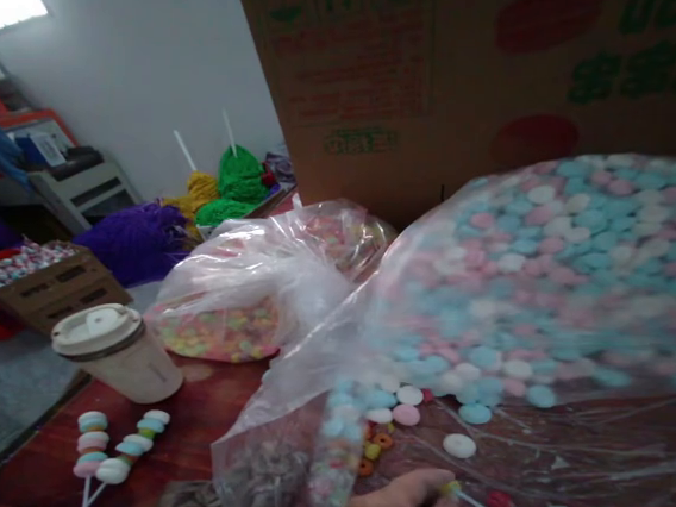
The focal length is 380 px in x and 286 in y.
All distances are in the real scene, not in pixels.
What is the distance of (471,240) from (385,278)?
11.2 cm

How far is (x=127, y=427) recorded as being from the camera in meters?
0.359

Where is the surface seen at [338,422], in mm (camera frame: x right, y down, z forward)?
(2, 213, 328)

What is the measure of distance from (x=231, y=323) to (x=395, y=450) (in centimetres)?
28.9

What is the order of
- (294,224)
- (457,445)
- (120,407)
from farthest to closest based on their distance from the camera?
(294,224) → (120,407) → (457,445)

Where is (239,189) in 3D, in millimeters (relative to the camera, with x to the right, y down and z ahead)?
(-465, -375, 1883)

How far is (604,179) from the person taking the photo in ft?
1.567

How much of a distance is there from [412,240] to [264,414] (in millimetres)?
301

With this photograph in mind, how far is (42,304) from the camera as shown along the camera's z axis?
1460mm

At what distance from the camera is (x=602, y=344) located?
15.20 inches

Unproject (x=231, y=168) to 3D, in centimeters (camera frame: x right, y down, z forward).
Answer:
(-51.2, -51.2, 194.5)

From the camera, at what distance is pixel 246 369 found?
17.38 inches

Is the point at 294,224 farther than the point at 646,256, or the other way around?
the point at 294,224

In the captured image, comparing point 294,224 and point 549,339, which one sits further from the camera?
point 294,224

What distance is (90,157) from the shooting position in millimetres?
2292

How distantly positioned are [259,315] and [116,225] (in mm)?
1866

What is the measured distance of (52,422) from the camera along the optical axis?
374mm

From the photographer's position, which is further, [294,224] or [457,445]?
[294,224]

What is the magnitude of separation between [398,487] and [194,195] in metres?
2.052

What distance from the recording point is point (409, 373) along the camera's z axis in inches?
14.42

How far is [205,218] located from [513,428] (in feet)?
5.769

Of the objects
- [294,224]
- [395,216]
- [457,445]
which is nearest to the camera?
[457,445]

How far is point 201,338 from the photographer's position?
478mm
